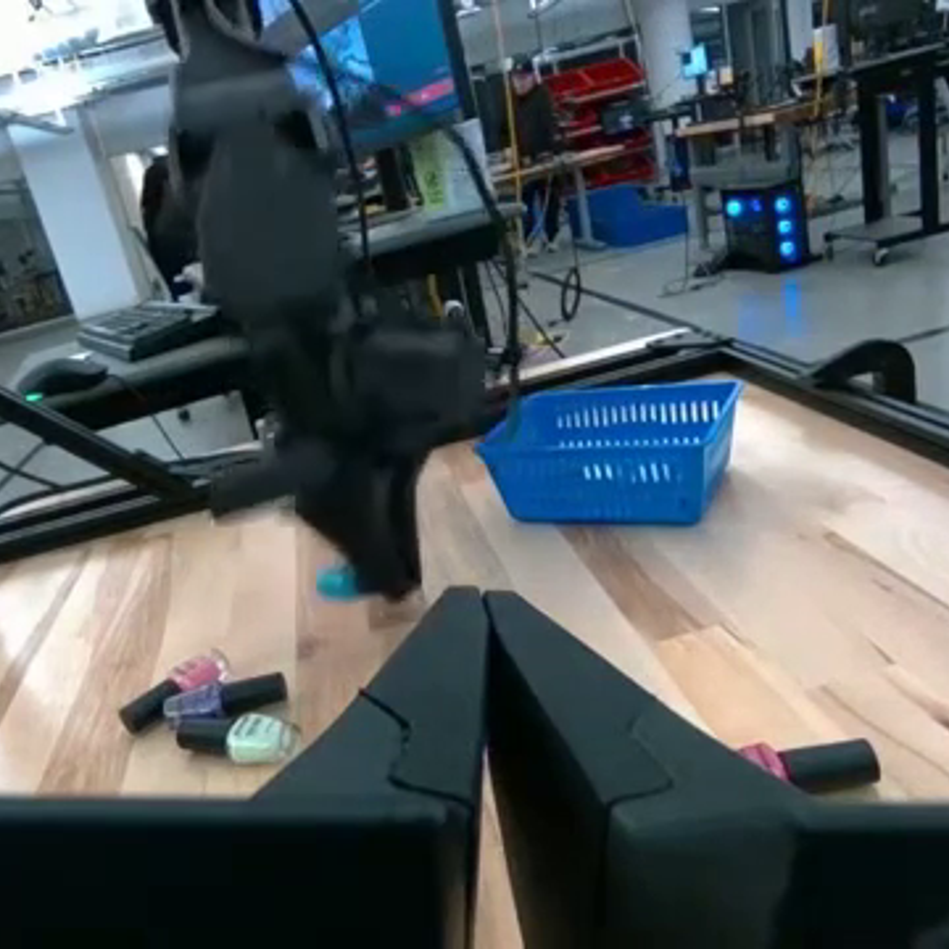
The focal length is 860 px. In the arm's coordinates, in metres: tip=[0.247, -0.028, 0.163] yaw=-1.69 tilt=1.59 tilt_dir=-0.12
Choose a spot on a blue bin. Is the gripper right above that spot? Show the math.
Blue bin: pixel (615, 454)
Where the gripper would land: below the picture
Gap right in the picture ≈ 0.088 m
Gap up in the picture ≈ 0.394 m
Picture right, in the arm's axes = (cos(yaw), sin(yaw)) = (cos(-1.69), sin(-1.69)) = (-0.119, -0.993)
Picture up, in the arm's axes = (-sin(yaw), cos(yaw)) = (0.993, -0.119)
Move = gap right × picture right + gap up × picture up = 0.088 × (-0.119, -0.993) + 0.394 × (0.993, -0.119) = (0.381, -0.134) m
New position = tip + move = (0.247, -0.028) + (0.381, -0.134) = (0.628, -0.162) m
Distance to move = √(0.381² + (-0.134)²) = 0.404 m
Lined up (within 0.02 m)? 0.404 ≥ 0.02, so no
